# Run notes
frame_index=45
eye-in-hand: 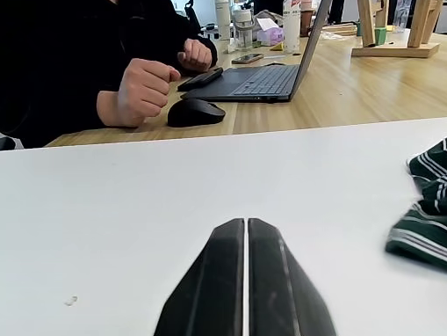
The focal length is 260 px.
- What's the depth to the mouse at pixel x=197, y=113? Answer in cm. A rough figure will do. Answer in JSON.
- {"value_cm": 44}
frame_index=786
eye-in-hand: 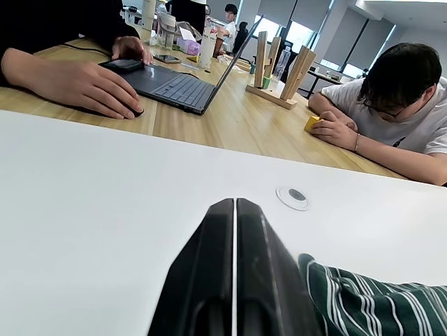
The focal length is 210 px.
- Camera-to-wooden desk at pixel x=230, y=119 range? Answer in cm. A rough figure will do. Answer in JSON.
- {"value_cm": 53}
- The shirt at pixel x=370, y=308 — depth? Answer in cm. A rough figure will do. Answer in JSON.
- {"value_cm": 18}
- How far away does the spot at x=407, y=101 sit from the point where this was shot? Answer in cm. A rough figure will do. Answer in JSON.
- {"value_cm": 61}
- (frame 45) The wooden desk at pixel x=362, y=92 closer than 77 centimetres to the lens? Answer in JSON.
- {"value": true}
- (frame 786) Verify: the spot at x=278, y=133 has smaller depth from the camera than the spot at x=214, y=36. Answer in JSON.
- {"value": true}
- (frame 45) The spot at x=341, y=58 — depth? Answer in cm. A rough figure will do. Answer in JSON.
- {"value_cm": 73}
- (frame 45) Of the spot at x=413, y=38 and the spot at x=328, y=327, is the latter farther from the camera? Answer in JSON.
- {"value": false}
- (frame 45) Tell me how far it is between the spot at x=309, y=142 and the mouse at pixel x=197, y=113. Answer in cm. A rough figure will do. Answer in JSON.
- {"value_cm": 19}
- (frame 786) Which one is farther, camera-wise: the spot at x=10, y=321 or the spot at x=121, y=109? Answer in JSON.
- {"value": "spot at x=121, y=109"}
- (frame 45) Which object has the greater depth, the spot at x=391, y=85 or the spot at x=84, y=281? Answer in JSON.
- {"value": "spot at x=391, y=85"}
